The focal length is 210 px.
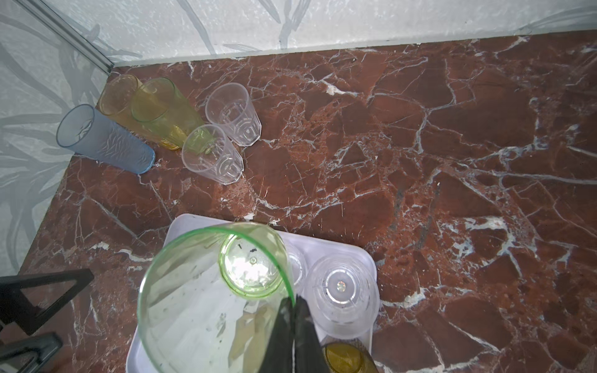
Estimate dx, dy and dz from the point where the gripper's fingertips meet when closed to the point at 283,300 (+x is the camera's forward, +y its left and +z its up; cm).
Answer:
(-0.4, 0.2, 0.5)

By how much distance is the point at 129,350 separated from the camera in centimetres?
37.4

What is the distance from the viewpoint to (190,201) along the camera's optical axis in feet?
1.433

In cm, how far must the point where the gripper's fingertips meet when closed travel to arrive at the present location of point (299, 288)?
25.8

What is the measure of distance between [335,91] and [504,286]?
1.296 feet

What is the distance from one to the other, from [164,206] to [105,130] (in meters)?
0.166

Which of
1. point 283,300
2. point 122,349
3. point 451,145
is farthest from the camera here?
point 122,349

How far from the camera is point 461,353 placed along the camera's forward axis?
0.892 feet

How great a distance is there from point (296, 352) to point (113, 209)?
58.1 centimetres

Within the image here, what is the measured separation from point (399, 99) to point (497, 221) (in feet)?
0.793

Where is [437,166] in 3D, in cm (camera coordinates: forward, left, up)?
(34.6, -24.1, 3.4)

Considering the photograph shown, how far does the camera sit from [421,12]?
405 millimetres

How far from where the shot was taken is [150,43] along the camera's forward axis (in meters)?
0.587

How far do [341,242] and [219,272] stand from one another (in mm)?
228

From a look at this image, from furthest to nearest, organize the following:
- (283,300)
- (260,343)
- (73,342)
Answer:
(73,342) > (260,343) > (283,300)

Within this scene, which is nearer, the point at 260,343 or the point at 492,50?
the point at 260,343

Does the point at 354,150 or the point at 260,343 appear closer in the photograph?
the point at 260,343

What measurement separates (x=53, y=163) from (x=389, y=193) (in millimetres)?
871

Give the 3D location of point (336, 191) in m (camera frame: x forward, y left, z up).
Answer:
(0.372, -0.081, -0.006)

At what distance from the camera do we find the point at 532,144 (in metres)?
0.323

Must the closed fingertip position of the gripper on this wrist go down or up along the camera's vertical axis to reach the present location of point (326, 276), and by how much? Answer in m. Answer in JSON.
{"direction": "down", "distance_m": 0.079}

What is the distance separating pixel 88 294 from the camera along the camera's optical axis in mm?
428

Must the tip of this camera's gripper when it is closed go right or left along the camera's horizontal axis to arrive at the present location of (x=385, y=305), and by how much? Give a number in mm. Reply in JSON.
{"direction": "right", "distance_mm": 139}

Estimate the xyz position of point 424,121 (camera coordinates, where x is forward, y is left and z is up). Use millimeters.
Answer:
(372, -237, 111)

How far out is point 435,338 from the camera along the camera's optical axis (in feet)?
0.926

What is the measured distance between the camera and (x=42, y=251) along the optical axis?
49.1cm

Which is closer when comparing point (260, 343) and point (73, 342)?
point (260, 343)
